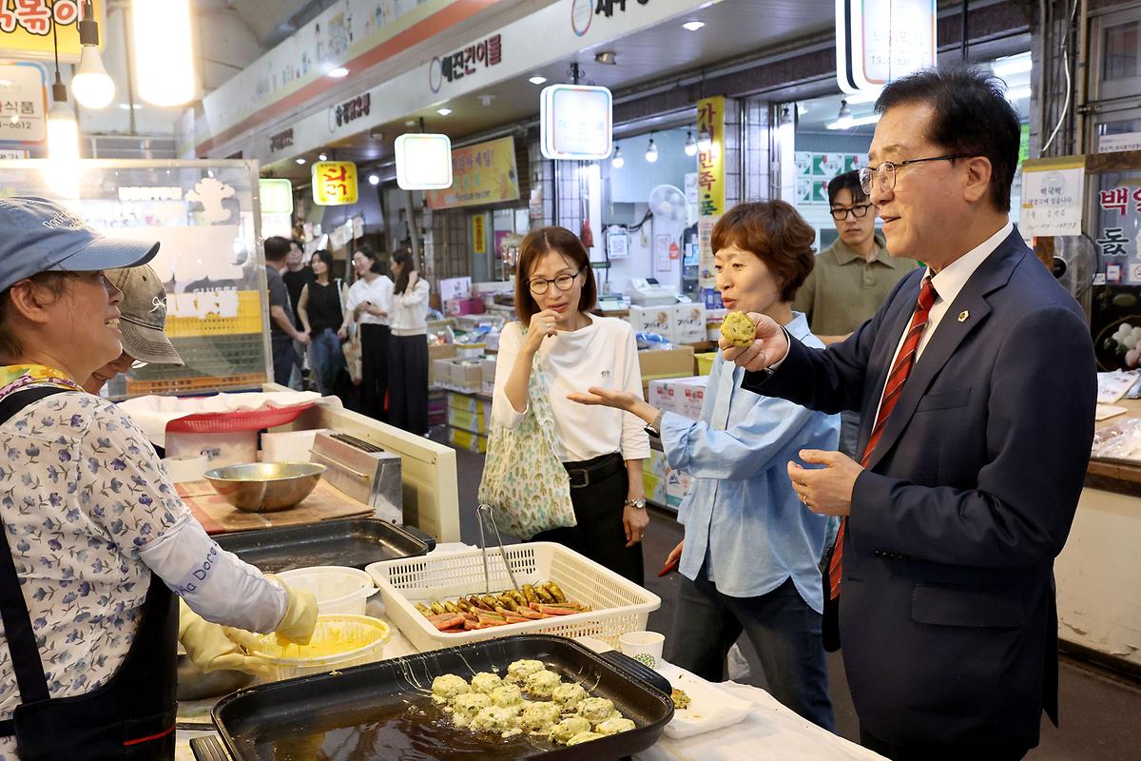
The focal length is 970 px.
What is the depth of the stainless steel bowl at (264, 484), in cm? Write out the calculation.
Endpoints: (205, 476), (322, 476)
Real size ≈ 34.6 cm
Apparent size = 322 - 205 = 117 px
Depth = focal length * real size / apparent size = 970 * 34.6 / 117 = 286.9 cm
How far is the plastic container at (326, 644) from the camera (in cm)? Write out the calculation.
Endpoints: (260, 658), (389, 629)
Real size ≈ 25.1 cm
Apparent size = sqrt((389 - 260)^2 + (658 - 629)^2) = 132 px
Depth = focal length * real size / apparent size = 970 * 25.1 / 132 = 184.4 cm
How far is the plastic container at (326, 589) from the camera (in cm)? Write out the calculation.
Endpoints: (277, 576), (370, 577)
Real size ≈ 21.8 cm
Apparent size = sqrt((370 - 277)^2 + (577 - 576)^2) = 93 px
Depth = focal length * real size / apparent size = 970 * 21.8 / 93 = 227.4 cm
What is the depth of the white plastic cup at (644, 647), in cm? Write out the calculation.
Endpoints: (619, 646), (664, 646)
Real size ≈ 8.6 cm
Apparent size = 664 - 619 = 45 px
Depth = focal length * real size / apparent size = 970 * 8.6 / 45 = 185.4 cm
